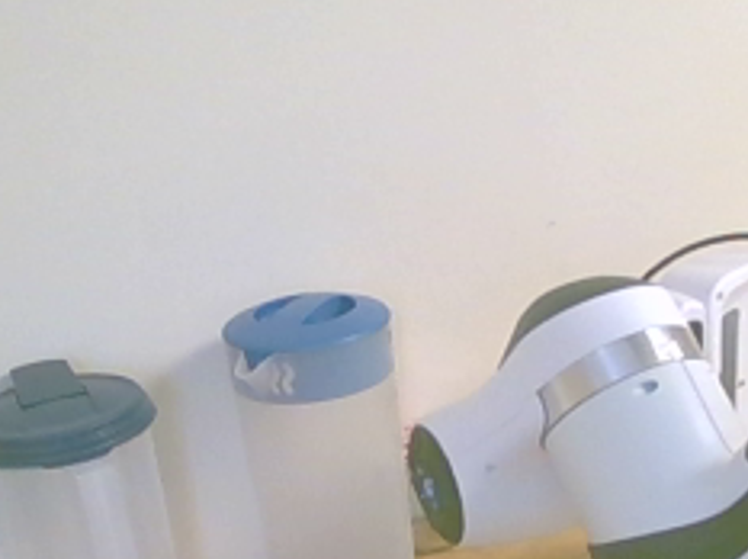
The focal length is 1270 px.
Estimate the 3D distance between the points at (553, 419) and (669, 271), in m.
0.184
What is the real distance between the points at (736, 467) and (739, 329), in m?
0.226
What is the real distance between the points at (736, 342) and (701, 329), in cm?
5.2
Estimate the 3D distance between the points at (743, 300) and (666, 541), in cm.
23.3
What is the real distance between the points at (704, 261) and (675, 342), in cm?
16.1
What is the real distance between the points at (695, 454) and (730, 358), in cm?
19.2
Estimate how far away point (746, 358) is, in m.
0.792
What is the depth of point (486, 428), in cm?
65.7
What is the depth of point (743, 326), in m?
0.782
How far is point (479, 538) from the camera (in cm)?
68.7
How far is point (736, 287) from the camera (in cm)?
76.5
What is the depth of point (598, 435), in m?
0.618
